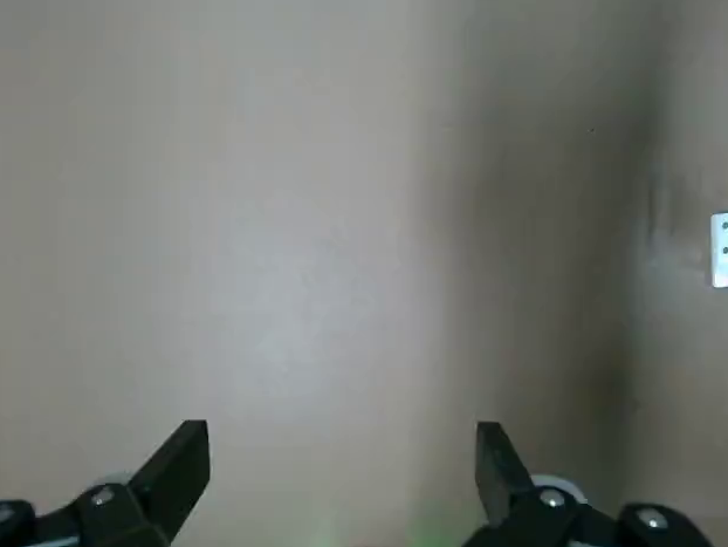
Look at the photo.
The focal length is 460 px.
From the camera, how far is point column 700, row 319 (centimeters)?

62 cm.

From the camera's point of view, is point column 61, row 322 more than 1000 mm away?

No.

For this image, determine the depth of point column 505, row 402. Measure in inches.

25 in.

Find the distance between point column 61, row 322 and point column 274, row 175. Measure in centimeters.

37 cm.

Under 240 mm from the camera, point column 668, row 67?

No.

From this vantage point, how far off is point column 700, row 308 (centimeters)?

62 cm.

